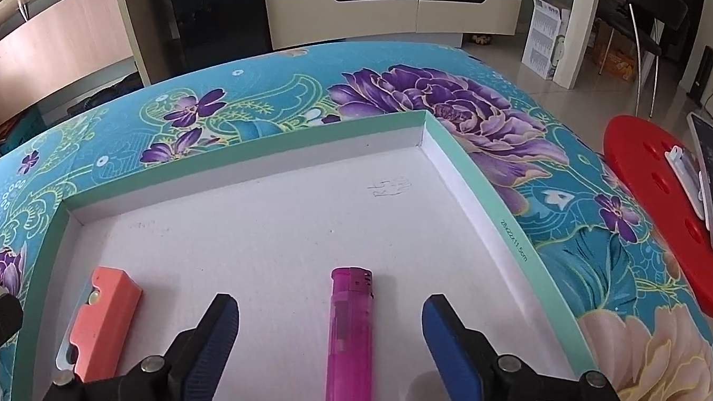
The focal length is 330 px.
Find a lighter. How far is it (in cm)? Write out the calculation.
Location: (348, 349)
Endpoints: (328, 349), (373, 350)
Size in pixels = √((373 - 328)² + (350 - 349)²) = 45 px
True size ≈ 2.0 cm
Depth = focal length × true size / size in pixels = 330 × 2.0 / 45 = 14.7 cm
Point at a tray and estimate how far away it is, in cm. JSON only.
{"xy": [483, 189], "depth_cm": 17.1}
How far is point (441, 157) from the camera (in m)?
0.210
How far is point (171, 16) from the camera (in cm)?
113.2
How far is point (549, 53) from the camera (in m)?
1.141
